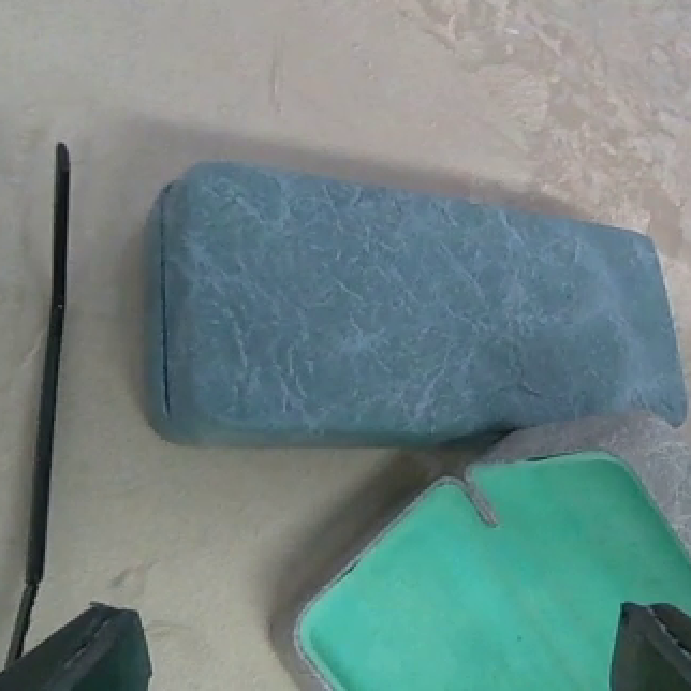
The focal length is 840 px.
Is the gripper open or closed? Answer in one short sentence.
The gripper is open.
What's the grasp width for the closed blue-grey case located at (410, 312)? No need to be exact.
Roughly 7 cm.
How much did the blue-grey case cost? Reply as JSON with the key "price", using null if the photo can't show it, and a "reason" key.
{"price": null, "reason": "The photo doesn't show what the case cost, so I can't tell."}
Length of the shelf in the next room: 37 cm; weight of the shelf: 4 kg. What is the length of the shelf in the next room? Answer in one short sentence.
The shelf in the next room is 37 cm long.
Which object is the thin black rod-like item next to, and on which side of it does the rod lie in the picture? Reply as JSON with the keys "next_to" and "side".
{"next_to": "blue-grey case", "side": "left"}
